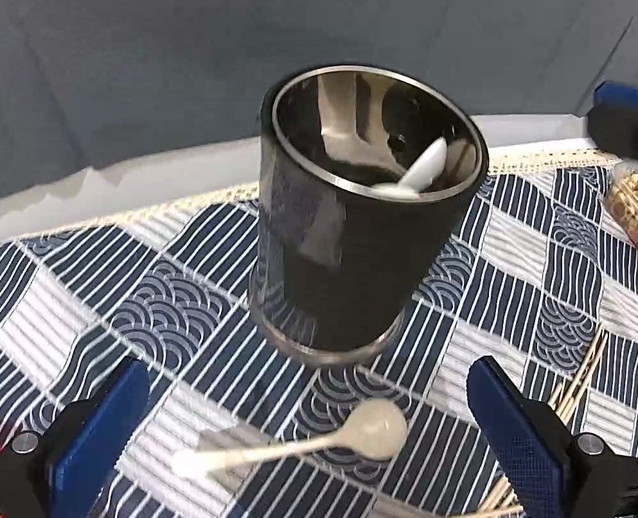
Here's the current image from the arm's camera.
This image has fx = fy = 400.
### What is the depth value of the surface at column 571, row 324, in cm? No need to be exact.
It's 32 cm away.

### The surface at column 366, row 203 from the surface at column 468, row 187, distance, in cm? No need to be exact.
~5 cm

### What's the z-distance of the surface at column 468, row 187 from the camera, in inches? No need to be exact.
It's roughly 6 in from the lens.

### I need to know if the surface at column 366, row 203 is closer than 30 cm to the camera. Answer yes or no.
yes

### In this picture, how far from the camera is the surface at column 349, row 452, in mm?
It's 235 mm away.

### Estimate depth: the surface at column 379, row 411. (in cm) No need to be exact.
I'd estimate 25 cm.

